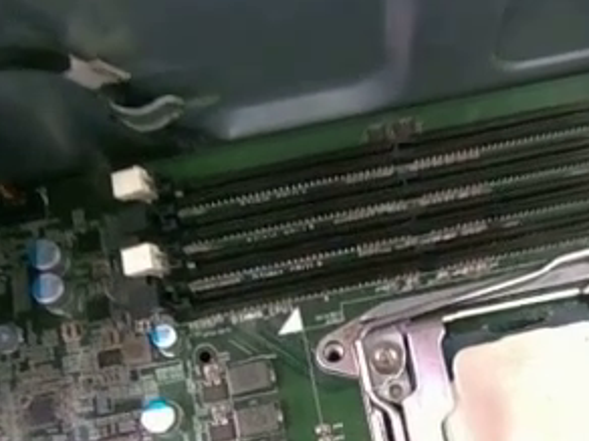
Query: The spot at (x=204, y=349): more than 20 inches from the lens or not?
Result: no
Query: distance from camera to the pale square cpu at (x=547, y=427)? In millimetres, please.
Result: The pale square cpu at (x=547, y=427) has a depth from the camera of 184 millimetres.
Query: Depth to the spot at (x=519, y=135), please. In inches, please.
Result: Measured from the camera, the spot at (x=519, y=135) is 8 inches away.
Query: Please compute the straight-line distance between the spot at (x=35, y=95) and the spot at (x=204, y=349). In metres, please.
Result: A straight line from the spot at (x=35, y=95) to the spot at (x=204, y=349) would be 0.07 metres long.
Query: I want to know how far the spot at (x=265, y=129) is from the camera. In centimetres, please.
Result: Relative to the camera, the spot at (x=265, y=129) sits at a depth of 22 centimetres.
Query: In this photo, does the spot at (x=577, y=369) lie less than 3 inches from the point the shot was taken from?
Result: no
